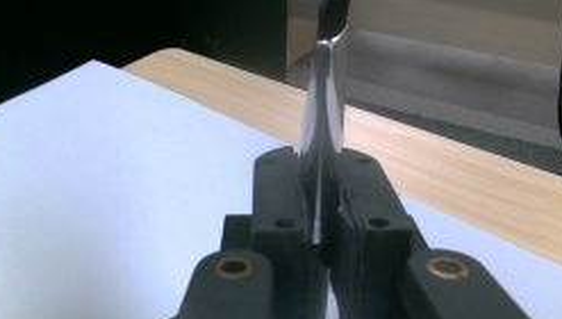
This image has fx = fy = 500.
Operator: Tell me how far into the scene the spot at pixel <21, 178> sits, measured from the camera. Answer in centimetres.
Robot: Looks like 38.5 cm.
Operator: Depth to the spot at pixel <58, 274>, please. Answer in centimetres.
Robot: It's roughly 29.9 cm from the lens.
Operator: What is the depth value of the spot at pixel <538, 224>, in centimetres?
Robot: Close to 32.2 cm.
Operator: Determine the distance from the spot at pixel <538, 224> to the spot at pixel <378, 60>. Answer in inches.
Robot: I get 58.6 in.
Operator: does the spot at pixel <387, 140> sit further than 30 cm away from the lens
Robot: Yes
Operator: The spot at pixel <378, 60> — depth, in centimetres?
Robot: I'd estimate 174.9 cm.
